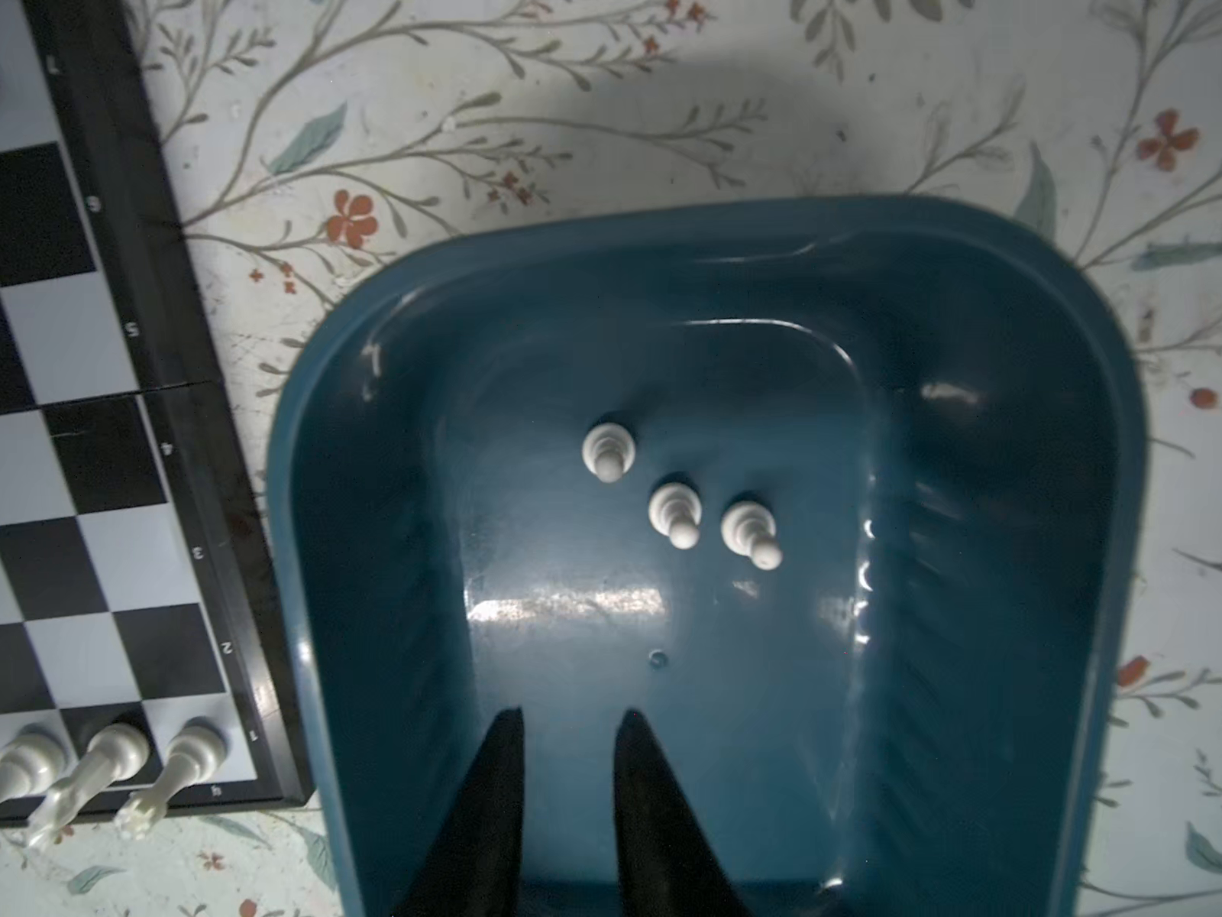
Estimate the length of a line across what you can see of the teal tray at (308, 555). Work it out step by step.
Actual size ≈ 16.4 cm
Edges: (274, 556), (1136, 556)
Apparent size = 1136 - 274 = 862 px
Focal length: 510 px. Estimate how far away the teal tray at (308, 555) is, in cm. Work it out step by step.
Distance = focal length · actual size / apparent size = 510 · 16.4 / 862 = 9.7 cm
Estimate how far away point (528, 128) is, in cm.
14.5
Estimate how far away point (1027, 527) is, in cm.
11.1
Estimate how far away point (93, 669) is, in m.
0.174
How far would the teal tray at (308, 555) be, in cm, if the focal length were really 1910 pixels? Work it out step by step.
Distance = focal length · actual size / apparent size = 1910 · 16.4 / 862 = 36.3 cm
